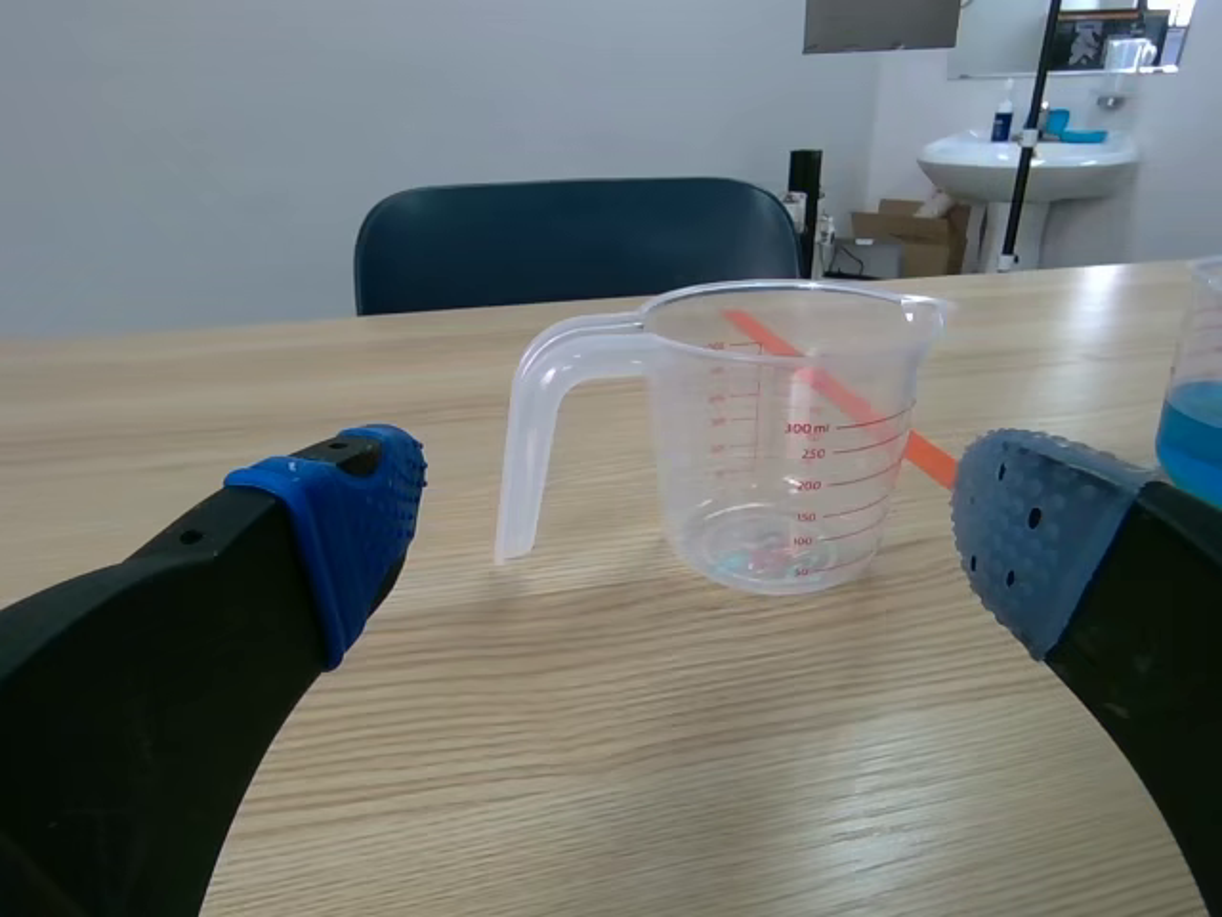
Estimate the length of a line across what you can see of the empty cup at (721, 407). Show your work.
Actual size: about 10.4 cm
Edges: (701, 573), (737, 281)
Apparent size = sqrt((737 - 701)^2 + (573 - 281)^2) = 294 px
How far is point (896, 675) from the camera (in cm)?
21.0
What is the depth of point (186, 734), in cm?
7.4
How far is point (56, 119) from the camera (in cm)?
127.9
